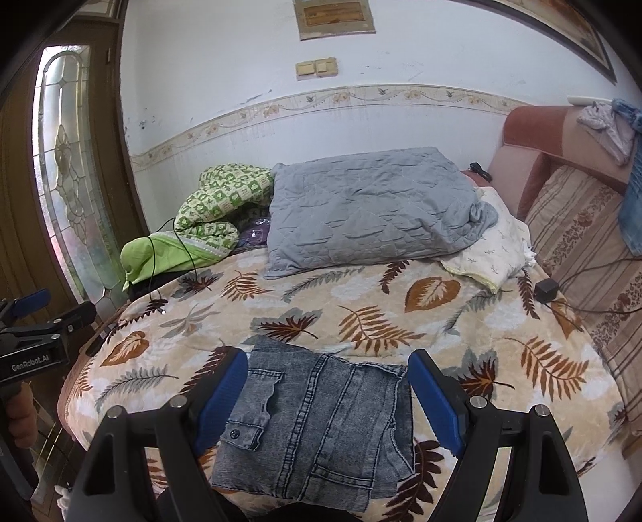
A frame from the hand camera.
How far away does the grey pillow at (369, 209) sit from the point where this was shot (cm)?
It's roughly 61.9 cm from the lens.
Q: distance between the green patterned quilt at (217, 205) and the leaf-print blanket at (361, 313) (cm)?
roughly 57.7 cm
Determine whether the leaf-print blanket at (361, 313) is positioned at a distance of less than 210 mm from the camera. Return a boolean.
false
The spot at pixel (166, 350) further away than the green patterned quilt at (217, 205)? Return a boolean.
false
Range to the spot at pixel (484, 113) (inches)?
Looks like 28.7 in.
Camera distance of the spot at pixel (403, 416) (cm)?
About 26.5 cm.
